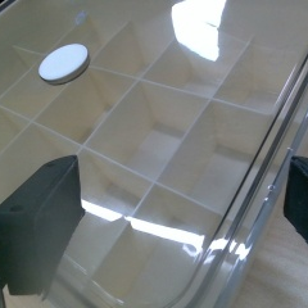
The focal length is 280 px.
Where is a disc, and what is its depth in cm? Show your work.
Position in the image: (63, 62)
Edges: (40, 76), (88, 52)
Apparent size = sqrt((88 - 40)^2 + (76 - 52)^2) = 54 px
Actual size: about 3.4 cm
Distance = focal length * actual size / apparent size = 280 * 3.4 / 54 = 17.6 cm
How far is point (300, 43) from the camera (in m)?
0.178
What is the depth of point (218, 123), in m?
0.184
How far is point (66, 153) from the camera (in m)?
0.197
